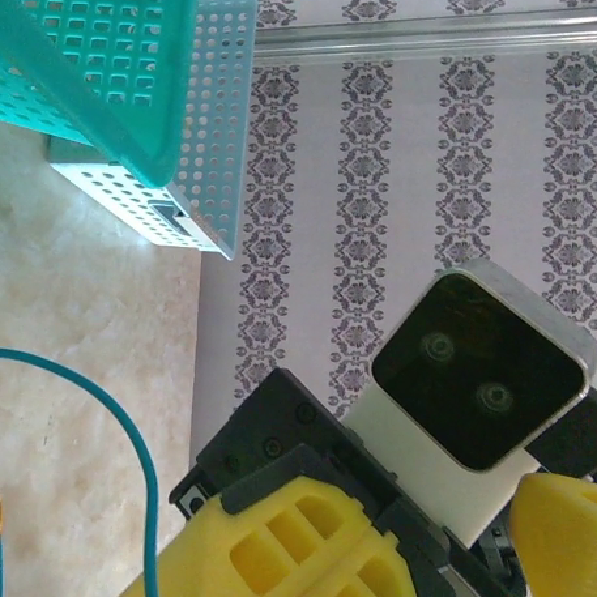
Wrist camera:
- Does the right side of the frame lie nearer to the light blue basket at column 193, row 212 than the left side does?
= no
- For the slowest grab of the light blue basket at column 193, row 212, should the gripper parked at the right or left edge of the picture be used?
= right
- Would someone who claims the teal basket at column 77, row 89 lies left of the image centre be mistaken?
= no
